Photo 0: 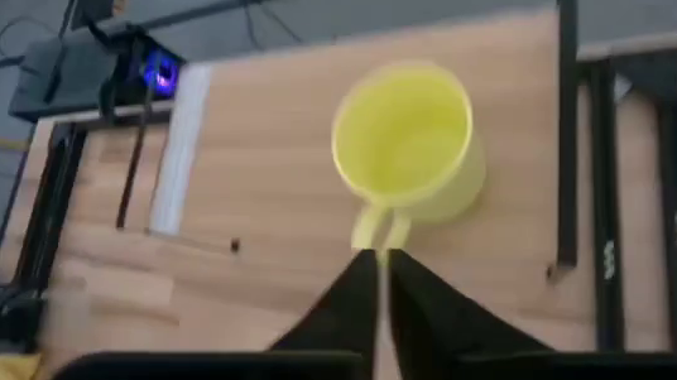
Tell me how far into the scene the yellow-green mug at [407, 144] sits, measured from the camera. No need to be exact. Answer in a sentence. Along the camera's viewing axis, the yellow-green mug at [407, 144] is 0.30 m out.
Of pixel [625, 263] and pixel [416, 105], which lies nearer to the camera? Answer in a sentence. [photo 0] Of pixel [416, 105] and pixel [625, 263], the one nearer the lens is pixel [416, 105].
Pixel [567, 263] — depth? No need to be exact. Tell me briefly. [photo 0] Measured from the camera, pixel [567, 263] is 0.27 m away.
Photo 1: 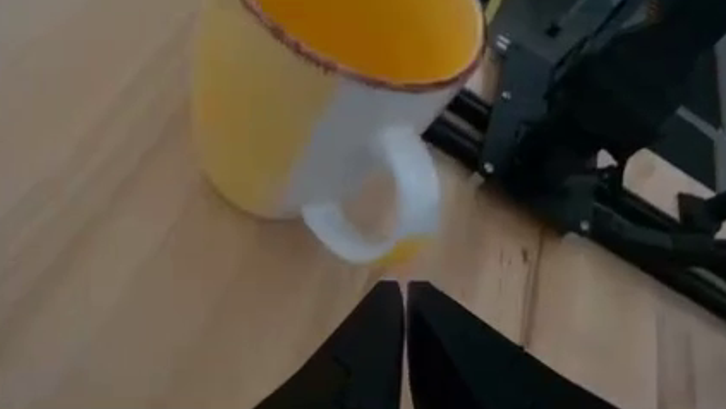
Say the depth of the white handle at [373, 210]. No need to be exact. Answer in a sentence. The white handle at [373, 210] appears at a camera distance of 0.25 m.
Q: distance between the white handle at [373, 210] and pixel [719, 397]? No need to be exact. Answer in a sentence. The real-world distance between the white handle at [373, 210] and pixel [719, 397] is approximately 0.44 m.
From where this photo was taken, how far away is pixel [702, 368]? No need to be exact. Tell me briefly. The picture puts pixel [702, 368] at a depth of 0.51 m.
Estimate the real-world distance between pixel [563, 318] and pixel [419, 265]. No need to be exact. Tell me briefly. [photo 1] The estimated distance from pixel [419, 265] to pixel [563, 318] is 0.14 m.
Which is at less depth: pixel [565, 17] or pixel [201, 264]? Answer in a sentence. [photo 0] Comparing how far pixel [565, 17] and pixel [201, 264] are from the camera, the nearer is pixel [565, 17].
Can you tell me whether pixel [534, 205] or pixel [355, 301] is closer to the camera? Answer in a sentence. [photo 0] Between pixel [534, 205] and pixel [355, 301], the lens is nearest to pixel [355, 301].
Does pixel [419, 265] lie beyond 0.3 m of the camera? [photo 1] yes
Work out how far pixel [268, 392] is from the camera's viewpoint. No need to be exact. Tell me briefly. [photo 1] Along the camera's viewing axis, pixel [268, 392] is 0.19 m out.
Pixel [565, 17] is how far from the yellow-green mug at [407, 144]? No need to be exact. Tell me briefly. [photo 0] Straight-line distance, the yellow-green mug at [407, 144] to pixel [565, 17]: 0.14 m.
